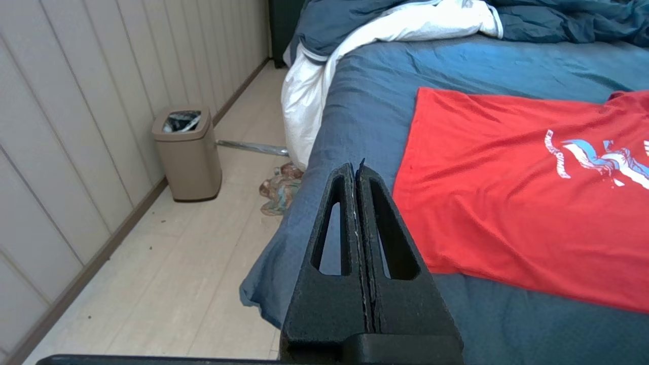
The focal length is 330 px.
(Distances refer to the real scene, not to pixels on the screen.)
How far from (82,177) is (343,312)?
1.029 m

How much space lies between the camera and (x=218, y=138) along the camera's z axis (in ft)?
4.846

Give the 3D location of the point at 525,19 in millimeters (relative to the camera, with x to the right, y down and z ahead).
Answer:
(572, -483, 928)

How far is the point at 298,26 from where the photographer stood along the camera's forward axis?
3.109 feet

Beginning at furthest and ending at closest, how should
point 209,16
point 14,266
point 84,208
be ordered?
point 209,16 > point 84,208 > point 14,266

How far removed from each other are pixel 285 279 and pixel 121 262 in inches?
30.71

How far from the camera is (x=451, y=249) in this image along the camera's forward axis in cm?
36.0

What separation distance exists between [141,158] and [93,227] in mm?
269

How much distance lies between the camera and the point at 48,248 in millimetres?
802

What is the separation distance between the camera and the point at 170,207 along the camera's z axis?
1.134m

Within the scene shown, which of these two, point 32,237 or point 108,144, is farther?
point 108,144

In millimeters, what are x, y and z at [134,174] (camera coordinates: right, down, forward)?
(-616, -45, 1058)

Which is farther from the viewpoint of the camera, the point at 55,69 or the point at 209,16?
the point at 209,16

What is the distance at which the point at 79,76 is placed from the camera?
2.694 ft

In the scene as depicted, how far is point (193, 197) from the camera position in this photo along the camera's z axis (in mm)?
1166

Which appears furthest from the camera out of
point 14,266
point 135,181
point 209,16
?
point 209,16

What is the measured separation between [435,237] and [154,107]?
3.535 ft

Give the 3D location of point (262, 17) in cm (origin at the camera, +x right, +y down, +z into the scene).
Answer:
(-37.4, -101.9, 195.2)

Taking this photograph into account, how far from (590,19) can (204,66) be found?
1357 millimetres

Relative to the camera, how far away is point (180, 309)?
85.9cm

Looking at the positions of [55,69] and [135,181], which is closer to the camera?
[55,69]

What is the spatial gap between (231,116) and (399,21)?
3.292 ft

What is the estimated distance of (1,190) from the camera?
685 millimetres
